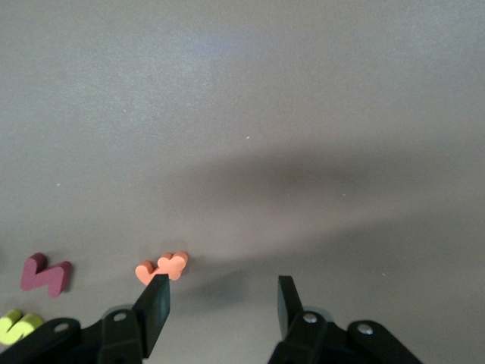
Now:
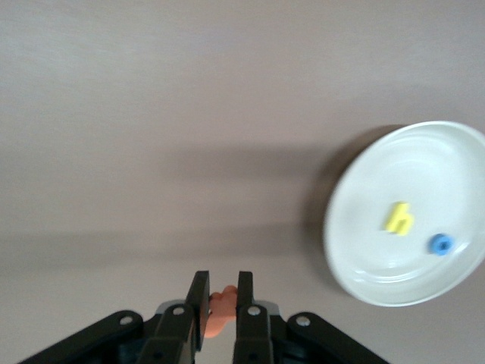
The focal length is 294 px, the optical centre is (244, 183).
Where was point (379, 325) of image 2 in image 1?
out of view
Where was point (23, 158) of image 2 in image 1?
[275, 35]
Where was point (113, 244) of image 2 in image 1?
[406, 155]
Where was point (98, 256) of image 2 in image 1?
[385, 178]
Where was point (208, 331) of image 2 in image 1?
moved
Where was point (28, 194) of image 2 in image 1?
[284, 93]
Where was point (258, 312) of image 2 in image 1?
on the gripper
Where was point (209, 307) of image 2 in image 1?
on the gripper
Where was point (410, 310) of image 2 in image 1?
out of view
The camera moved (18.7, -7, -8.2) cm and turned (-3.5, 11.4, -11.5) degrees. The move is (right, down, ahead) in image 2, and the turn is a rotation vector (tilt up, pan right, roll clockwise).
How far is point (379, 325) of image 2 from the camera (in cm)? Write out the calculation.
Same point in image 1: out of view, so can't triangulate
Depth ≈ 35.3 cm
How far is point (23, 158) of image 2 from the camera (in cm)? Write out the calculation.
Same point in image 1: (275, 35)
Lens distortion: small
Corrected for the turn = (275, 35) rotated by (3.5, -11.4, 11.5) degrees = (248, 17)
Parallax in x = 248 - 23 = 225 px
Pixels from centre = 248 - 244 = 4 px
Depth = (focal length × move right - pixels from centre × move ahead) / parallax = (294 × 18.7 - 4 × (-8.2)) / 225 = (5497.8 - (-32.8)) / 225 = 5530.6 / 225 = 24.6 cm
